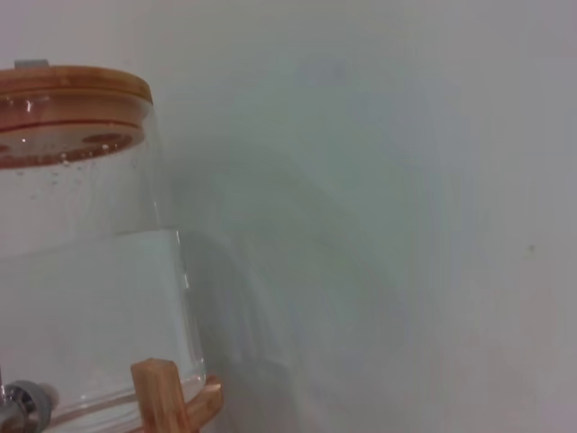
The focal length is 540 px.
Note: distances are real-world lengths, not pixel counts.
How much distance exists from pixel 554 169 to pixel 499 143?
3.7 centimetres

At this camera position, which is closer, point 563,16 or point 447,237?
point 563,16

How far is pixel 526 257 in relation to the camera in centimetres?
36.5

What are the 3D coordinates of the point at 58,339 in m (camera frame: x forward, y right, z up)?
(0.333, -0.143, -0.073)

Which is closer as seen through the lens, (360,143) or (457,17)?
(457,17)

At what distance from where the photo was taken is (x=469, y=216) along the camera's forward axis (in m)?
0.380

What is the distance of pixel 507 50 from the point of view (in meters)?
0.358

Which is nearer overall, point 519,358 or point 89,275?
point 89,275

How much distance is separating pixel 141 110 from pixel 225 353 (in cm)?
23.4

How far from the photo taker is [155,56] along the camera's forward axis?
49.8cm

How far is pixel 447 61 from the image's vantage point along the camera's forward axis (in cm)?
37.5

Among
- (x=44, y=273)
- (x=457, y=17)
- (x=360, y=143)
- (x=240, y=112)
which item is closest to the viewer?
(x=44, y=273)

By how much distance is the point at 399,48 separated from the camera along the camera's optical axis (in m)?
0.390

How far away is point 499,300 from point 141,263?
24.3cm

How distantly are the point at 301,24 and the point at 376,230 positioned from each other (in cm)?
16.9

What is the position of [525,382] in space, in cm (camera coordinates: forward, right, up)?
(37.5, 15.7, -11.1)

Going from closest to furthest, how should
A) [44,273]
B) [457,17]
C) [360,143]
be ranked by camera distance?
[44,273] < [457,17] < [360,143]

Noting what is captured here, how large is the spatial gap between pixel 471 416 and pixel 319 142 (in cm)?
23.1

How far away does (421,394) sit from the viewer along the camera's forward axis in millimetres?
412

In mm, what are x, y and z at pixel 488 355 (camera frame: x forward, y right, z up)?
(385, 135, -95)

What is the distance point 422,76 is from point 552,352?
0.206 m

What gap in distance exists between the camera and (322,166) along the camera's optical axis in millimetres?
428

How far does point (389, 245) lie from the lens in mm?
409
